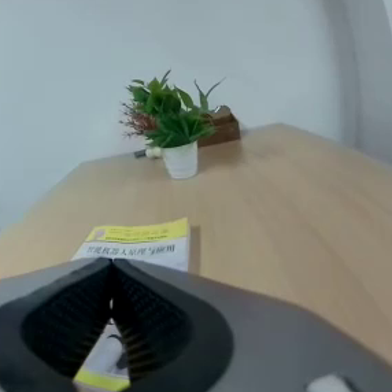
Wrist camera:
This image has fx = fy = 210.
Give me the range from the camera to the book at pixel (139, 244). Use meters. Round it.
0.33 meters
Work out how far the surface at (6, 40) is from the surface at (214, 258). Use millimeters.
1340 millimeters
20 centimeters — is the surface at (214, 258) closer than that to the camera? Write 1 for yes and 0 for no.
0
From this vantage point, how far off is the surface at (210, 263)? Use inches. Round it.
12 inches
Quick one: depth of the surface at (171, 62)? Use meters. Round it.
0.81 meters
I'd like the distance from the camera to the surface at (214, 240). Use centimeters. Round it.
35 centimeters
